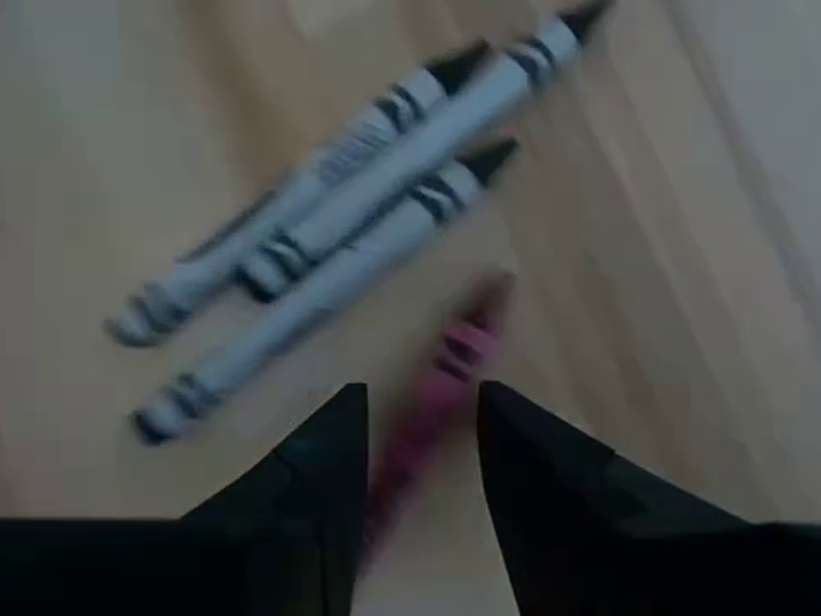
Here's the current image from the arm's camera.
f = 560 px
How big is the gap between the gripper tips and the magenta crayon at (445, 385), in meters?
0.006 m.

